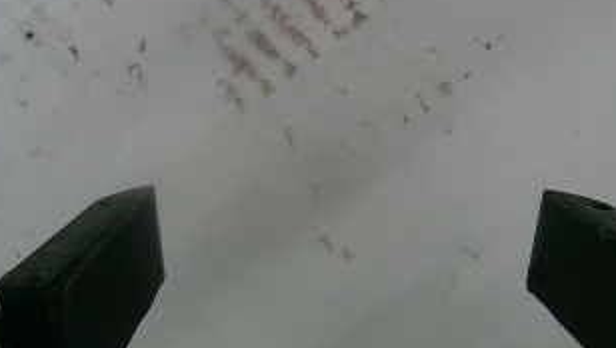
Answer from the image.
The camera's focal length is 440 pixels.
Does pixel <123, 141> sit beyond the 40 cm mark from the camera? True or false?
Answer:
false
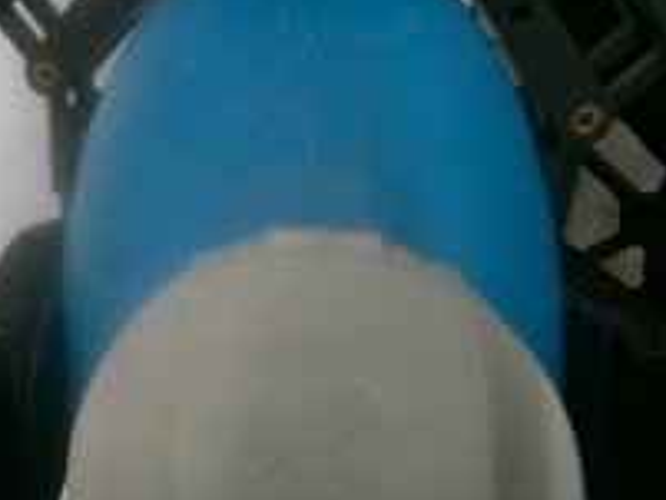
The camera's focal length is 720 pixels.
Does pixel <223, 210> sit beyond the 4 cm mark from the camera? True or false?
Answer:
true
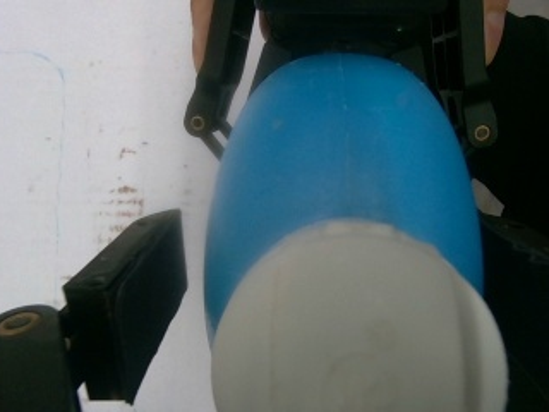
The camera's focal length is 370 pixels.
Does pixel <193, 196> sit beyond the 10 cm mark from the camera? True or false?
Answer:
true
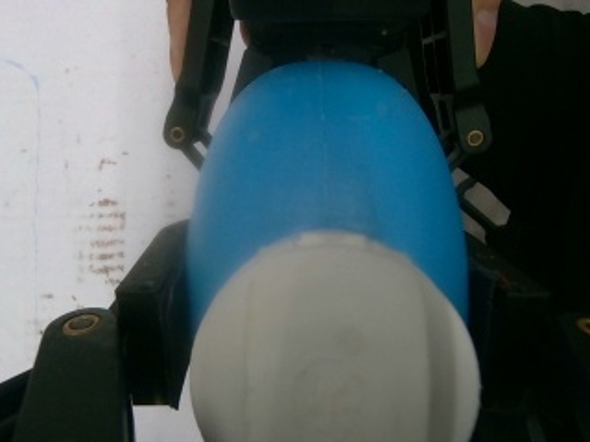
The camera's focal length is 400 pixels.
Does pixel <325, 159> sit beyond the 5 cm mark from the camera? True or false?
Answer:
true
